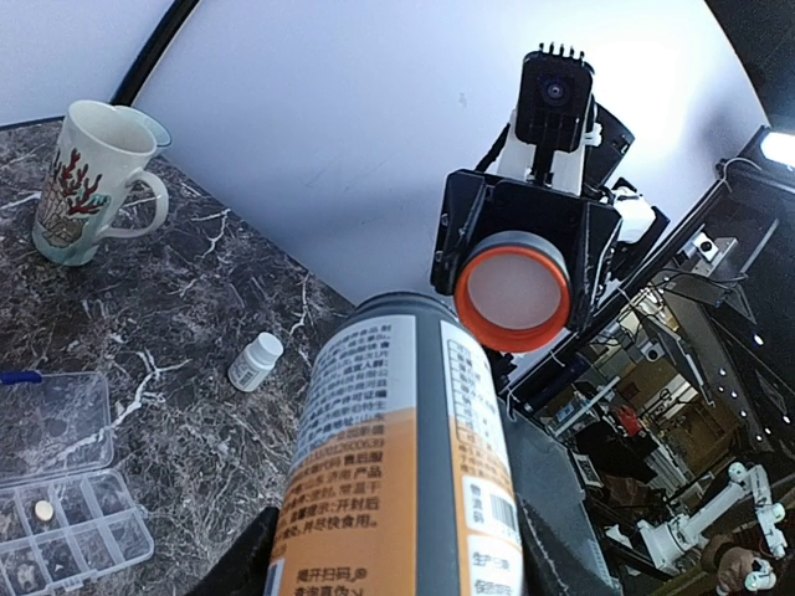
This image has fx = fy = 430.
Question: If the photo were flipped upside down, which of the bottle at (255, 363) or the small pale pill at (42, 509) would end up nearer the bottom edge?
Answer: The bottle.

Question: If the white mug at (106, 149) slid sideways at a constant speed, which way, right or left, would get it out of the photo later?
Answer: Right.

Question: After a horizontal flip of the picture, would the bottle at (255, 363) sit further to the left or right than the white mug?
Answer: Left.

Question: Scanning the photo from the right edge inward, does the bottle at (255, 363) show up later than the small pale pill at (42, 509)?
Answer: No.

Question: Would the white mug need a longer hook than the small pale pill at (42, 509) to pull it in to the camera?
Answer: Yes.

